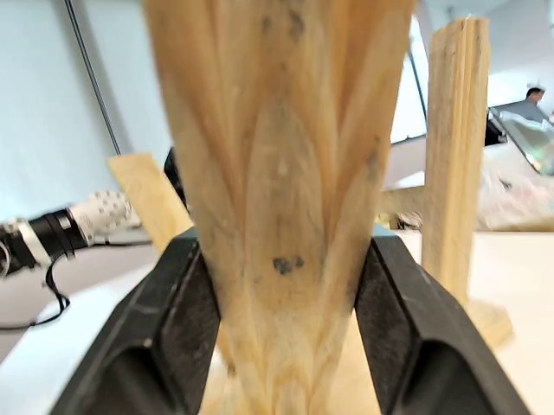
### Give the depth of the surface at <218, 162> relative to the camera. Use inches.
2 inches

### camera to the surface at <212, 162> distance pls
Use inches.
2 inches

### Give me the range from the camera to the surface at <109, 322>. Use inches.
2 inches

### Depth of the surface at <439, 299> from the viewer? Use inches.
2 inches

